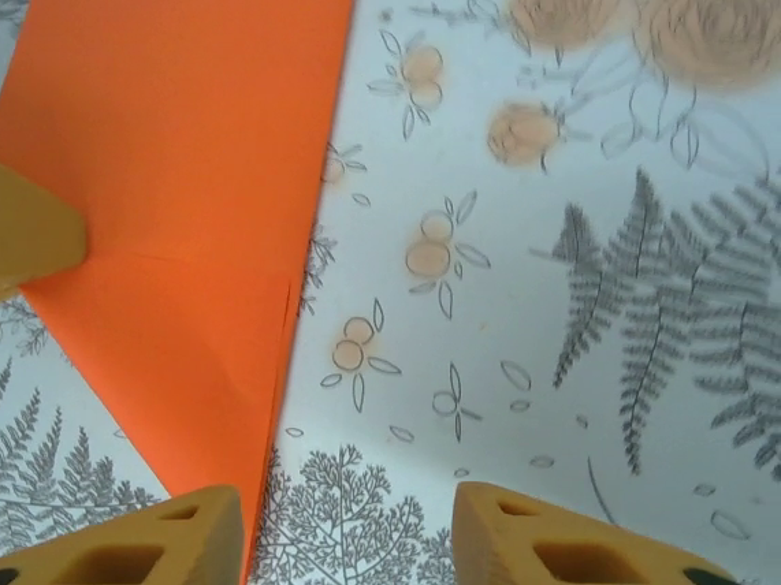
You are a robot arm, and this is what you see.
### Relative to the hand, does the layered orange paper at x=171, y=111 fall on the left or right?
Looks like left.

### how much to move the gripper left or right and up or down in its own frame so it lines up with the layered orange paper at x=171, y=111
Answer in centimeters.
It's 5.7 cm left and 5.5 cm up.

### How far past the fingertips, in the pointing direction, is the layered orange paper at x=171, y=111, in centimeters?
11.7 cm along the approach axis.

